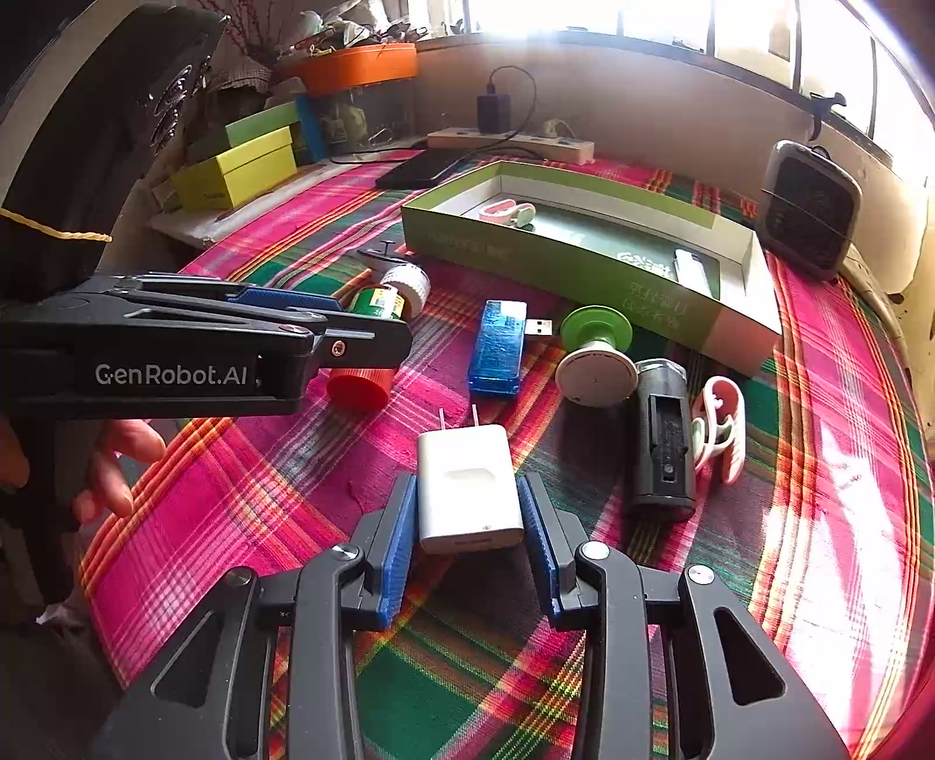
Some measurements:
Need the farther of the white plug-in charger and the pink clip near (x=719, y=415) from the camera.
the pink clip
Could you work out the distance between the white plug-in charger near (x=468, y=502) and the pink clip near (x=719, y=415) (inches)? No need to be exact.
approx. 5 in
